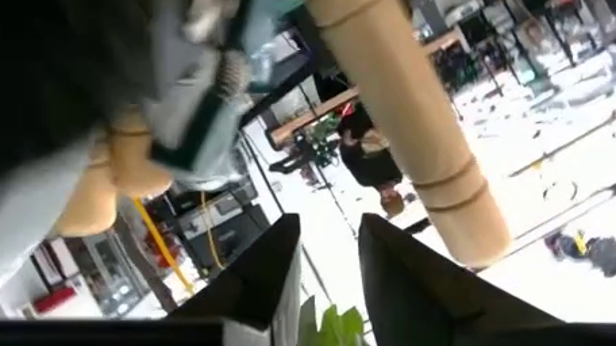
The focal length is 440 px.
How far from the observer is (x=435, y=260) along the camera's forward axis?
79 mm

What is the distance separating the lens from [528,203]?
157.93 inches

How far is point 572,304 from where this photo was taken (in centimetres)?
357.6

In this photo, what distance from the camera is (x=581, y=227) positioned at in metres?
3.779

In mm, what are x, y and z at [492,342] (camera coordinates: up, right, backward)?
(-20, 21, -52)

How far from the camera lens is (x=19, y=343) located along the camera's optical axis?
3.5 centimetres

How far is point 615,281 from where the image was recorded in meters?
3.526

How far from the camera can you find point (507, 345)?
1.93 inches

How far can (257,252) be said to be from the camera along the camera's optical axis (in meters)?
0.081

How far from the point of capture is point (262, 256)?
0.079 metres
